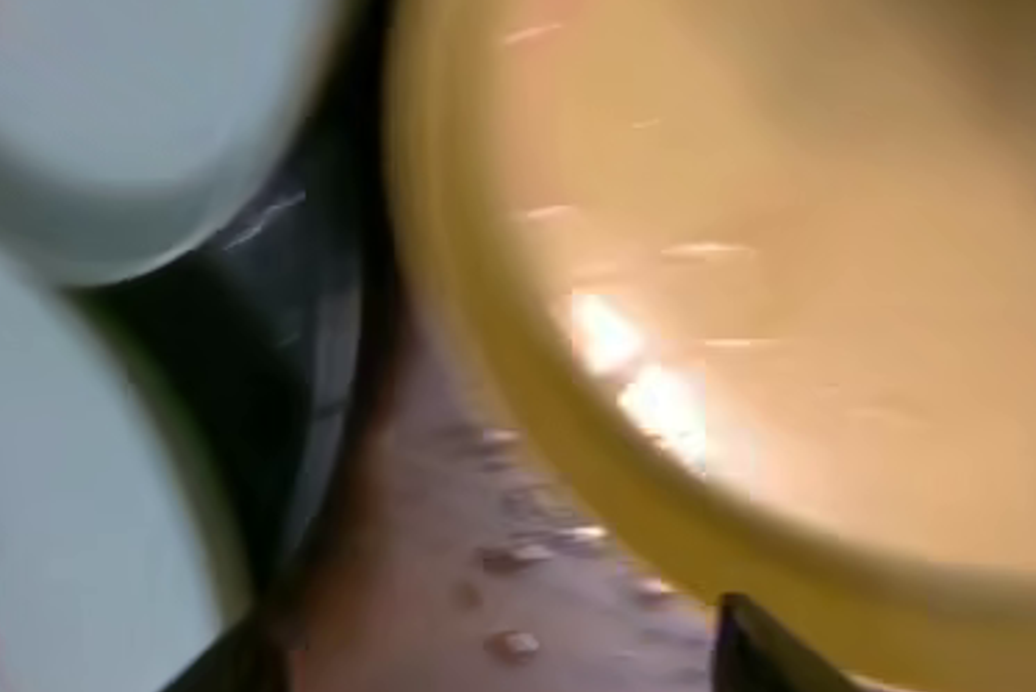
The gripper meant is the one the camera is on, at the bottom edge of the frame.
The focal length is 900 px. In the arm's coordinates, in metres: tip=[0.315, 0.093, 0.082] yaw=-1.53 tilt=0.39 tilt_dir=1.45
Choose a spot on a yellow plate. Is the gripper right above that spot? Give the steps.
Yellow plate: pixel (901, 212)
Going straight down, the gripper lands at: (655, 371)
Error right in the image ≈ 0.037 m
Error up in the image ≈ 0.036 m
Image right, in the arm's axes = (cos(yaw), sin(yaw)) = (cos(-1.53), sin(-1.53)) = (0.041, -0.999)
Image up, in the arm's axes = (-sin(yaw), cos(yaw)) = (0.999, 0.041)
Move = error right × image right + error up × image up = 0.037 × (0.041, -0.999) + 0.036 × (0.999, 0.041) = (0.037, -0.035) m
Target = tip + move = (0.315, 0.093) + (0.037, -0.035) = (0.352, 0.058) m
Length of the move = √(0.037² + (-0.035)²) = 0.051 m
Lined up (within 0.02 m)? 0.051 ≥ 0.02, so no
